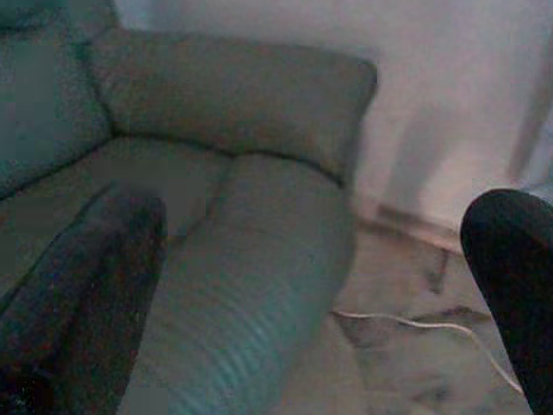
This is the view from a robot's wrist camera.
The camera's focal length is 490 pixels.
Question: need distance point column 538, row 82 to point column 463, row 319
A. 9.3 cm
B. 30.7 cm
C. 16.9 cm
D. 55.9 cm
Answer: D

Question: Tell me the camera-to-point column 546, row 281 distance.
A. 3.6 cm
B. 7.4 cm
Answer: B

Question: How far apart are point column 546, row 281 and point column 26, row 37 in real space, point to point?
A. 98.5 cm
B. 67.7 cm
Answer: A

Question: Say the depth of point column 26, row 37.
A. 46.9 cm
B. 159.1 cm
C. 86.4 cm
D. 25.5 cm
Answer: C

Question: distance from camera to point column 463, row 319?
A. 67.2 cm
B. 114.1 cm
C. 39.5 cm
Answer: B

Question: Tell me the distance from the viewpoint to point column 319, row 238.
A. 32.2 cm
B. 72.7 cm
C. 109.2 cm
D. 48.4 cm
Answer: B

